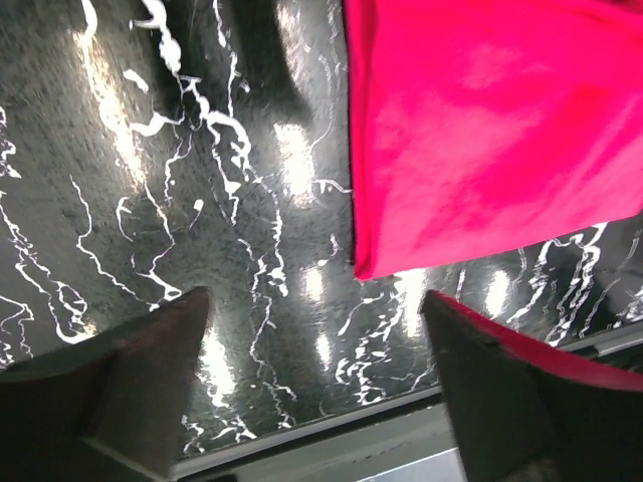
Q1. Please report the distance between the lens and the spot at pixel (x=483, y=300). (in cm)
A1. Looks like 34.1 centimeters.

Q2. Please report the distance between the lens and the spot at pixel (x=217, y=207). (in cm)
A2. Looks like 22.0 centimeters.

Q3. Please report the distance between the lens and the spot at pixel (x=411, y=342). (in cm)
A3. Looks like 34.8 centimeters.

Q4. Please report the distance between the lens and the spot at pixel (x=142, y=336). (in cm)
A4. Looks like 9.5 centimeters.

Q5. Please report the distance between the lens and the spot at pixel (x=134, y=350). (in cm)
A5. Looks like 9.0 centimeters.

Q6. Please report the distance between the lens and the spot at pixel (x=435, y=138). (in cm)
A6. Looks like 21.1 centimeters.

